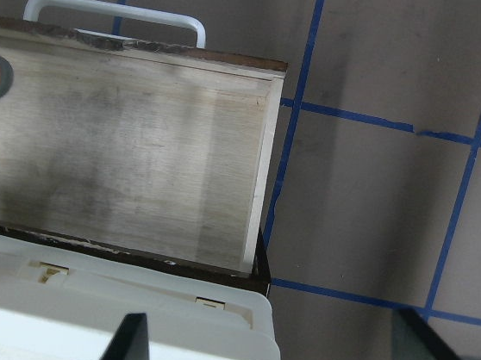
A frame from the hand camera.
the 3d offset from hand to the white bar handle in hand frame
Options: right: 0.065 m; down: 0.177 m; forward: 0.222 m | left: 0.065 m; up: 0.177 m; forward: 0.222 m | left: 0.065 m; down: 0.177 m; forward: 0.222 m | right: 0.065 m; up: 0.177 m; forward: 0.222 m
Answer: left: 0.065 m; up: 0.177 m; forward: 0.222 m
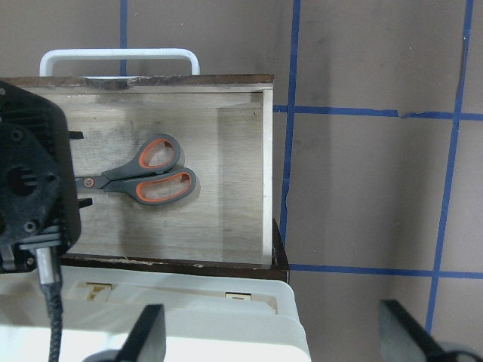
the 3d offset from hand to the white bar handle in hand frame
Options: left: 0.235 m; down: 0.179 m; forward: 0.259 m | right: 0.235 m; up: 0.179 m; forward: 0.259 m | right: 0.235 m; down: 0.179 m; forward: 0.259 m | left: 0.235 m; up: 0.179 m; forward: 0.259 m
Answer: left: 0.235 m; up: 0.179 m; forward: 0.259 m
